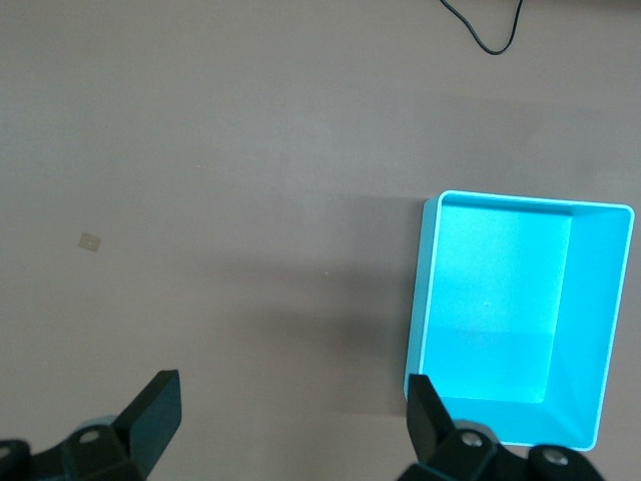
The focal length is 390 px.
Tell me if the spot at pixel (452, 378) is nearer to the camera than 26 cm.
nope
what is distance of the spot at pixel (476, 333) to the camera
About 58.7 cm from the camera.
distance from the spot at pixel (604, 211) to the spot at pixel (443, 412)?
Best guess: 50.4 cm.
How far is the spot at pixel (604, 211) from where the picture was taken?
Maybe 49.3 cm.
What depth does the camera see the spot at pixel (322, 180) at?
The spot at pixel (322, 180) sits about 56.4 cm away.
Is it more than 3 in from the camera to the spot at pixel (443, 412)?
yep
